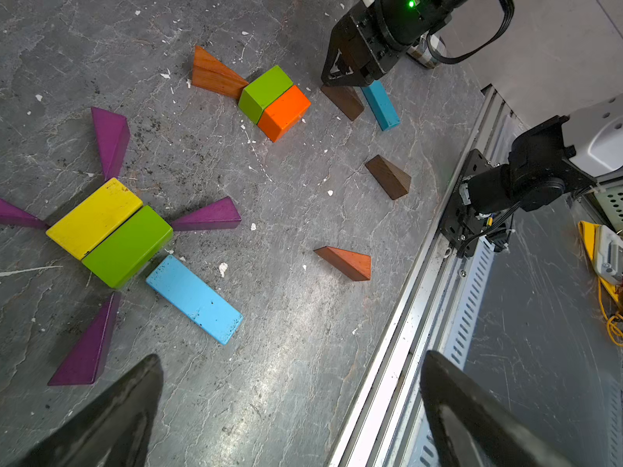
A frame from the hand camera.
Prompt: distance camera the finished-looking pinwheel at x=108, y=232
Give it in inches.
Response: 7.5 inches

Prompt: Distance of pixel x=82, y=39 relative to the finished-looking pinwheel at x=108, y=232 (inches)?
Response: 7.7 inches

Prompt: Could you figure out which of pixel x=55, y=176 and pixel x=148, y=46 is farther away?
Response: Pixel x=148, y=46

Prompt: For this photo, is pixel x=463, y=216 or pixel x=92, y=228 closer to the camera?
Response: Pixel x=92, y=228

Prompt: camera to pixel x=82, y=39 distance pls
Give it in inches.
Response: 9.1 inches

